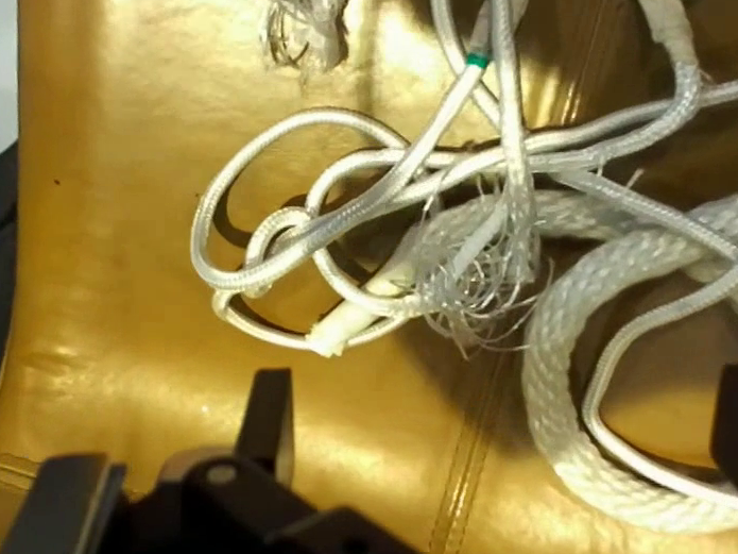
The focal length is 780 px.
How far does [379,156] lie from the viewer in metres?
0.29

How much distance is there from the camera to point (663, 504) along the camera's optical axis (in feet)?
0.97

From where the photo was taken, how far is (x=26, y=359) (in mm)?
341

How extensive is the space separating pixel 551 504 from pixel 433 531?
0.05 m

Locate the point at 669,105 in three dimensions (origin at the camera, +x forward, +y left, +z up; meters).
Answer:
(0.257, -0.098, 0.056)

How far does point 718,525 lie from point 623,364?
71 millimetres

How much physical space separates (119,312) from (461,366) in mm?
147

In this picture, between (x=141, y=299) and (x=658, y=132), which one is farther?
(x=141, y=299)

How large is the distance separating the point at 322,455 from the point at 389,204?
113 millimetres

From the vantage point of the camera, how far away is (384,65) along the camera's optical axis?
0.939 feet

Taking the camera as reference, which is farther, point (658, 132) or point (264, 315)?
point (264, 315)

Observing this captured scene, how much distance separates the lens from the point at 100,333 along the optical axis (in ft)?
1.10

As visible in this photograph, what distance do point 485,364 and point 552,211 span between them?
6.6cm

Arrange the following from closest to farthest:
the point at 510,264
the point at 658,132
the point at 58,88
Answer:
the point at 658,132
the point at 510,264
the point at 58,88

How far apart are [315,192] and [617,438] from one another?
5.86 inches

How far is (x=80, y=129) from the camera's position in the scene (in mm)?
317

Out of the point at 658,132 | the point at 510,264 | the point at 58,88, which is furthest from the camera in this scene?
the point at 58,88

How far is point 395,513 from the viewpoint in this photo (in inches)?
12.81

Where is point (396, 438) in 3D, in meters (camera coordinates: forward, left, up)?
(0.320, -0.011, -0.067)

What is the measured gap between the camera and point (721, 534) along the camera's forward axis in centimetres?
29.5

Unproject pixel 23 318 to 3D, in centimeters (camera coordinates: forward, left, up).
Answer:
(34.1, 15.1, -1.8)

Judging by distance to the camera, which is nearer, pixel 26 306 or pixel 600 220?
pixel 600 220

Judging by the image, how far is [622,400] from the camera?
0.29 metres
